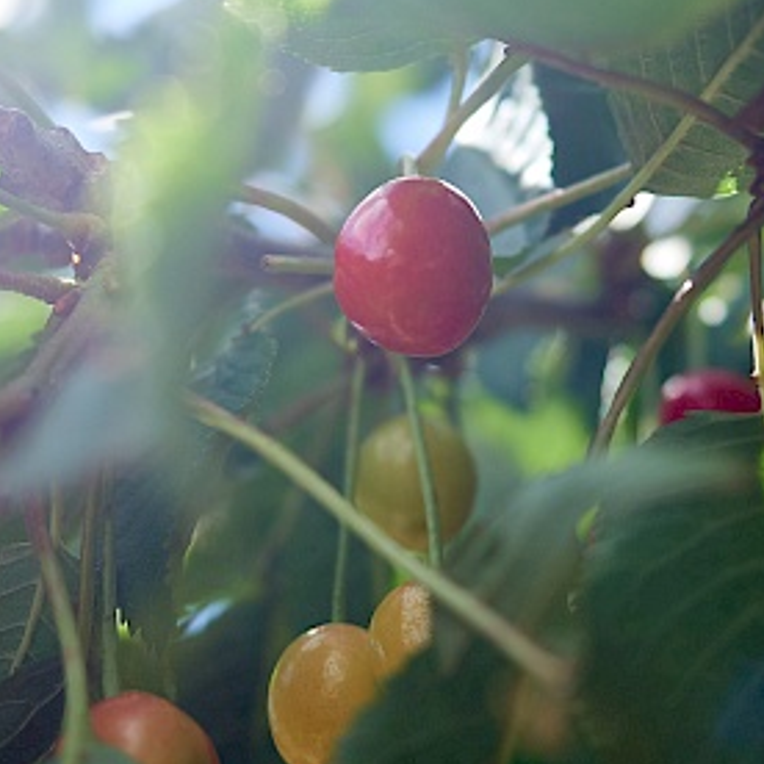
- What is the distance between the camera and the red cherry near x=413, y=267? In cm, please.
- about 27.7 centimeters
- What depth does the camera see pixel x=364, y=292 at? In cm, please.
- about 28.0 centimeters
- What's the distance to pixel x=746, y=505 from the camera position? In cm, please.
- about 28.1 centimeters
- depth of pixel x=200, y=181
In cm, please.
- about 22.4 centimeters
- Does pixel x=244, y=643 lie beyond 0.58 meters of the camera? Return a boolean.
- false
